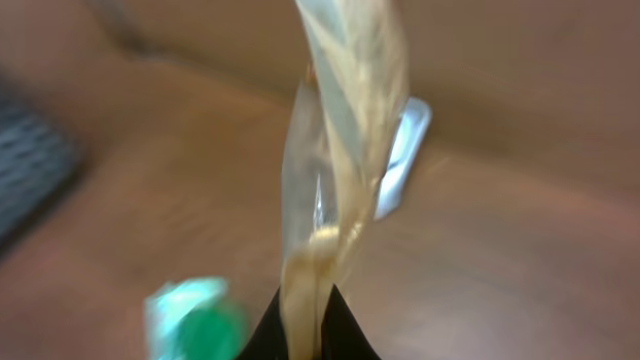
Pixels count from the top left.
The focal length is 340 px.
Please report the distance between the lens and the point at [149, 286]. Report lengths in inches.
About 17.0 inches
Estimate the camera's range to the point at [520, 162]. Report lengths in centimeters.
About 42.8 centimeters
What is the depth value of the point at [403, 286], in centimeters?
About 39.2 centimeters
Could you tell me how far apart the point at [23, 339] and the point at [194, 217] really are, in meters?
About 0.249 meters
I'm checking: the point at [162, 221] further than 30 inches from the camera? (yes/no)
No
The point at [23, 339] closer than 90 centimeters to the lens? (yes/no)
Yes
